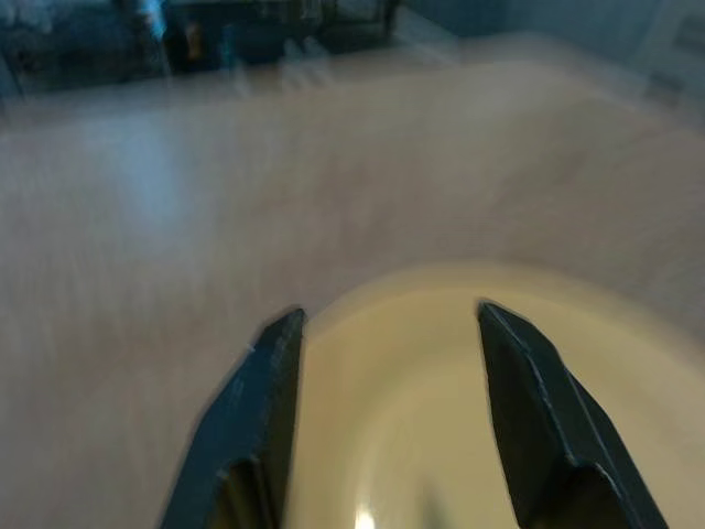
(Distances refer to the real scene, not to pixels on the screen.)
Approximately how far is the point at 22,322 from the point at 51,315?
0.035 feet

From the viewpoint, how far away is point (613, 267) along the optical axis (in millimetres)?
243

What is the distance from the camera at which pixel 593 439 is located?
0.068 metres

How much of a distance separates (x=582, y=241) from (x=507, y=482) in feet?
0.678

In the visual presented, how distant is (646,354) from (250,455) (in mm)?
192

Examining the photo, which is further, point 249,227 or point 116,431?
point 249,227

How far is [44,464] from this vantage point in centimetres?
14.9

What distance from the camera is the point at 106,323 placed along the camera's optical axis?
0.193 metres

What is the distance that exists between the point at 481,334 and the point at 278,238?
157 mm

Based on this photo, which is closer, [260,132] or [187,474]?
[187,474]

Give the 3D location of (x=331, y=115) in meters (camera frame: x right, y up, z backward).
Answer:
(-0.019, 0.115, -0.349)

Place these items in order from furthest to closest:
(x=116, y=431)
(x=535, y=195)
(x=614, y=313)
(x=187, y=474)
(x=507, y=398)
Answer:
(x=535, y=195) → (x=614, y=313) → (x=116, y=431) → (x=507, y=398) → (x=187, y=474)

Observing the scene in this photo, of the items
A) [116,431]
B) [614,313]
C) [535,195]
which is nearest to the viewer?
[116,431]

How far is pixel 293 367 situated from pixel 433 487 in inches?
3.17

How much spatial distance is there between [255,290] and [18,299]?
0.103 m

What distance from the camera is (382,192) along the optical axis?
0.917 ft

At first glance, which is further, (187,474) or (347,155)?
(347,155)

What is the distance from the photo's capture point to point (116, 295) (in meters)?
0.204

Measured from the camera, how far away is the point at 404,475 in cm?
14.5

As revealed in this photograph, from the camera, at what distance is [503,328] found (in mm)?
91

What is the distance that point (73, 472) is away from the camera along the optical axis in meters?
0.148

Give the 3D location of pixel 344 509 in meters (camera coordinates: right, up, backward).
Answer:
(-0.004, -0.075, -0.137)

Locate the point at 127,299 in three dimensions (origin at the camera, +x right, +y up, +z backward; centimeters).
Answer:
(-10.4, -1.6, -20.4)
